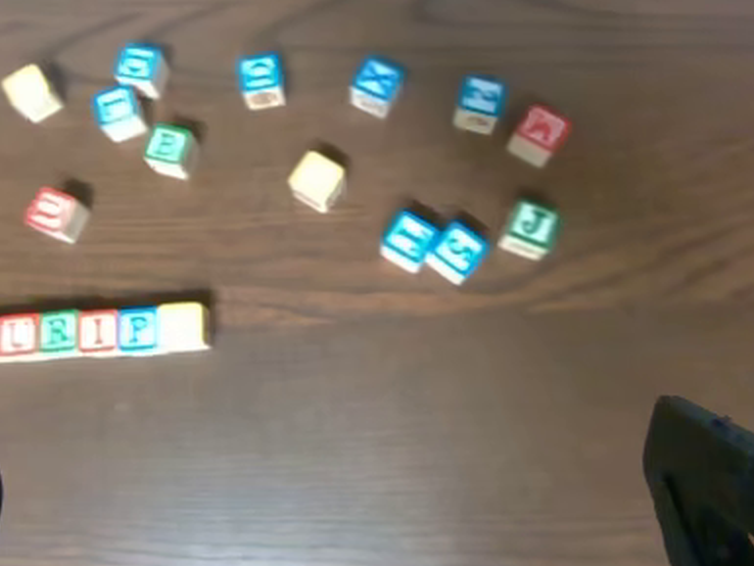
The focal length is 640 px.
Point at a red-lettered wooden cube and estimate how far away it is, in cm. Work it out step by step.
Pixel: (59, 216)
Edge pixels: (31, 201), (80, 226)
Apparent span = √((80 - 31)² + (226 - 201)²) = 55 px
Physical span ≈ 4.1 cm
Depth = focal length × physical span / apparent span = 640 × 4.1 / 55 = 47.7 cm
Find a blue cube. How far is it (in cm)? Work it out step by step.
Pixel: (412, 235)
Edge pixels: (396, 262), (421, 218)
Apparent span = √((421 - 396)² + (262 - 218)²) = 51 px
Physical span ≈ 3.6 cm
Depth = focal length × physical span / apparent span = 640 × 3.6 / 51 = 45.2 cm
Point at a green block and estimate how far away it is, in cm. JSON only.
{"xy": [59, 324], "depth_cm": 46.0}
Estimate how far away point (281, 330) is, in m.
0.47
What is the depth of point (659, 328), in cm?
44.6
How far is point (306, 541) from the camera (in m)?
0.43
